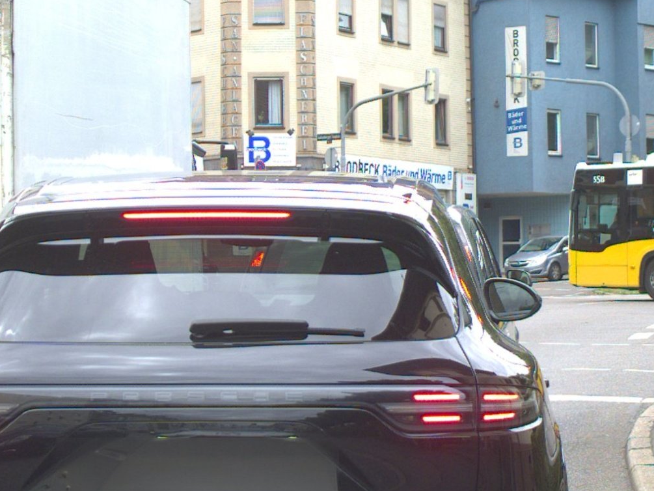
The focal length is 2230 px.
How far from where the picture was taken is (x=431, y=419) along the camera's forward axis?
221 inches

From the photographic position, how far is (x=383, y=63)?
72169 millimetres

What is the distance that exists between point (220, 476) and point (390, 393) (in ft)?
1.54

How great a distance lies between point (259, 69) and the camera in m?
68.9

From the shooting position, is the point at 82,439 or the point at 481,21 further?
the point at 481,21

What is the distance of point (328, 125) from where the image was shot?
69.1 meters

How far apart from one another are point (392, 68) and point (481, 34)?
22.2 ft

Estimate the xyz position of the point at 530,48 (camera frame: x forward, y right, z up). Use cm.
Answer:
(7840, 711, 686)

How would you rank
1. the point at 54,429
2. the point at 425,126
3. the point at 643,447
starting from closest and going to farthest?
the point at 54,429, the point at 643,447, the point at 425,126

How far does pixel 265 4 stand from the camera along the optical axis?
2719 inches

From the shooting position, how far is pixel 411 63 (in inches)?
2910

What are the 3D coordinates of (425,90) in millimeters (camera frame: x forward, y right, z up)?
(74838, 3302, 5148)

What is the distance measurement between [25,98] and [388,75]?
5976 cm

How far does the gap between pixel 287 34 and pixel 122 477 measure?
64.0m

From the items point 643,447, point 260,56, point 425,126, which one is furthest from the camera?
point 425,126

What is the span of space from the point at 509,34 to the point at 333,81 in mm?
11627

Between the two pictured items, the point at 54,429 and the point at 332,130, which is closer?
the point at 54,429

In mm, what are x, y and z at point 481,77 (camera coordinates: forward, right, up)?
(78324, 5416, 5857)

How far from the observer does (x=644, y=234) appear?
153 feet

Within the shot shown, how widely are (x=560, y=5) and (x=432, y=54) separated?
19.7 feet

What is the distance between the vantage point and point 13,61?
42.9ft

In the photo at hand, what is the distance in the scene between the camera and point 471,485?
18.1 feet

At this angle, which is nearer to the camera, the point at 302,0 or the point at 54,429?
the point at 54,429
